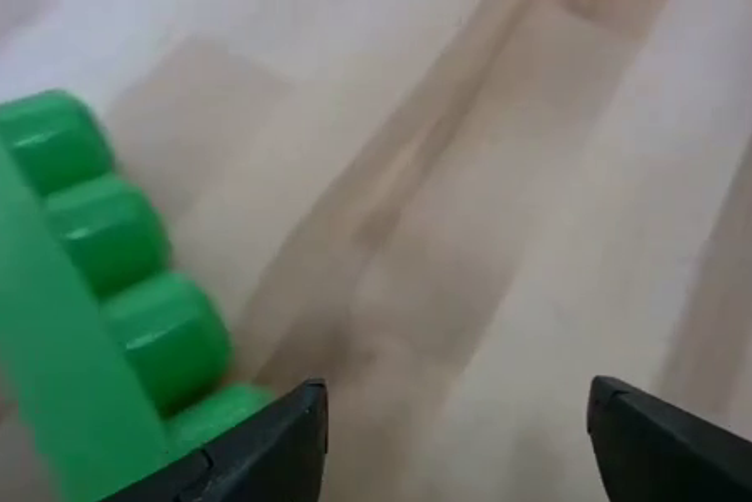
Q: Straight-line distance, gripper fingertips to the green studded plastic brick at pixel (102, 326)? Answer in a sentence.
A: Measured at the fingertips, my distance to the green studded plastic brick at pixel (102, 326) is 0.078 metres.
